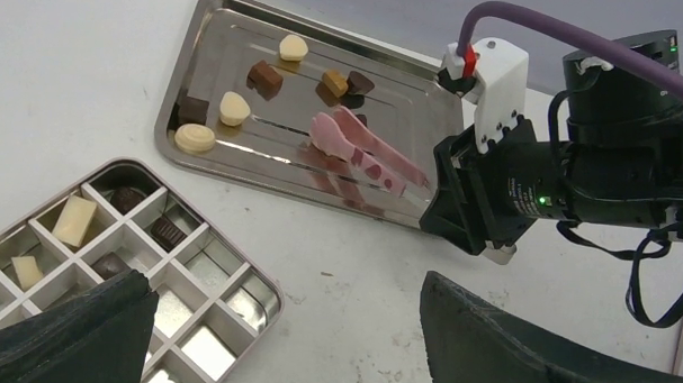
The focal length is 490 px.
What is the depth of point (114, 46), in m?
0.506
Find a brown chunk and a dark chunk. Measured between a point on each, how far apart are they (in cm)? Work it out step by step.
Brown chunk: pixel (267, 80), depth ≈ 53.6 cm
Dark chunk: pixel (359, 83), depth ≈ 58.1 cm
Offset in the image plane ≈ 10.8 cm
Depth offset = 58.1 − 53.6 = 4.5 cm
Straight-line distance = √(offset in the image plane² + depth offset²) = √(10.8² + 4.5²) = 11.7 cm
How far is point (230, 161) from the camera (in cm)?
48.4
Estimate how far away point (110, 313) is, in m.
0.115
